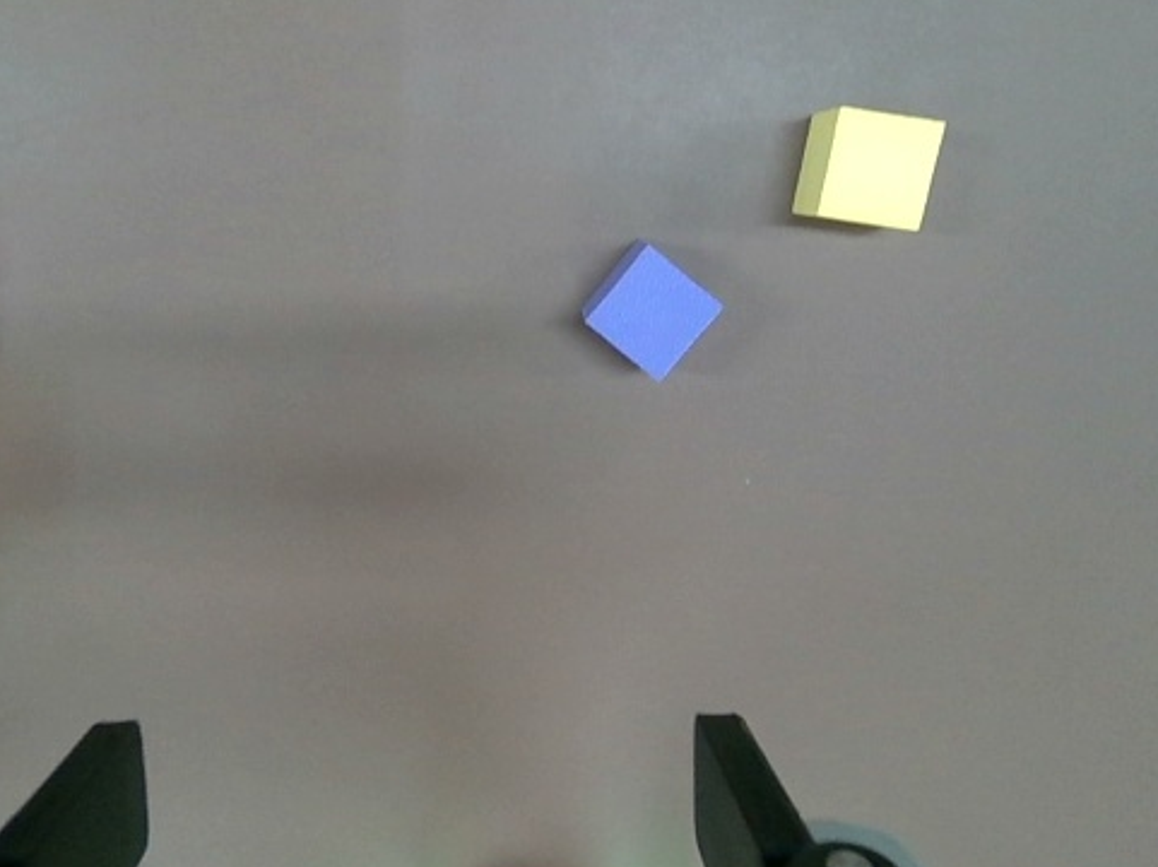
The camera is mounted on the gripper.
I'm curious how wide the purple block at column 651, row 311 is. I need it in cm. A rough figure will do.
6 centimetres.
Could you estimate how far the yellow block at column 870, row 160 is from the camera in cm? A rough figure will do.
53 centimetres.
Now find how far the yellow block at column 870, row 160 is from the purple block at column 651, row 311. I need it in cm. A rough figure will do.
15 centimetres.
